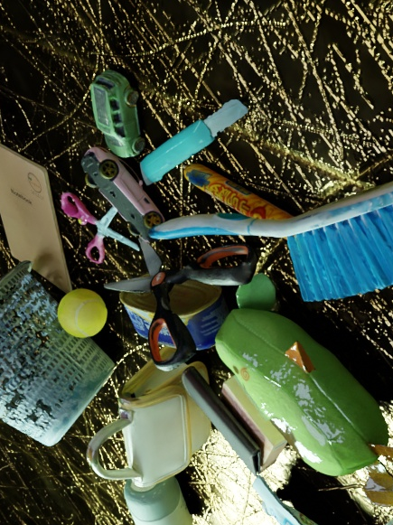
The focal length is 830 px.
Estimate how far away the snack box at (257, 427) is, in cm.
91.5
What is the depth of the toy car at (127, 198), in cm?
89.2
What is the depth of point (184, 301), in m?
0.878
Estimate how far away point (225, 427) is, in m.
0.905
